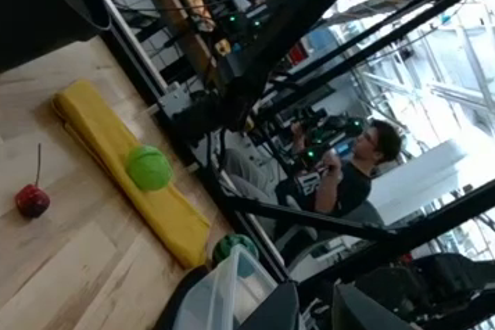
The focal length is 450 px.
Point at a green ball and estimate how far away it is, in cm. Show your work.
Position in the image: (147, 165)
Endpoints: (131, 151), (165, 185)
Apparent size = sqrt((165 - 131)**2 + (185 - 151)**2) = 48 px
Actual size ~ 5.2 cm
Depth = focal length * actual size / apparent size = 450 * 5.2 / 48 = 48.8 cm
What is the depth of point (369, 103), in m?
4.752
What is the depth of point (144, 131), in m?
0.632
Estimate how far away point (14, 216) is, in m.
0.315
